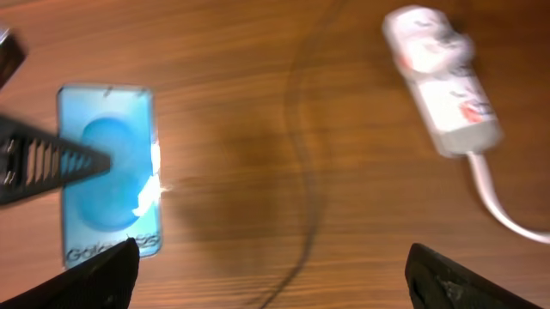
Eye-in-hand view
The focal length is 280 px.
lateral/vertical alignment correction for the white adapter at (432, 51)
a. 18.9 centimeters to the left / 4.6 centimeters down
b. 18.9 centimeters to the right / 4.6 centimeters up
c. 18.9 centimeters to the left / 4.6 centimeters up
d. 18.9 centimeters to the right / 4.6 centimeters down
b
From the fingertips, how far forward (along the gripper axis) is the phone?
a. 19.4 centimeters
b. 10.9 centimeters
b
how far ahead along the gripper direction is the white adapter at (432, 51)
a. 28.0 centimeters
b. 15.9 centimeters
a
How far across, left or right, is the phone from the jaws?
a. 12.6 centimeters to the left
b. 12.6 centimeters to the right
a
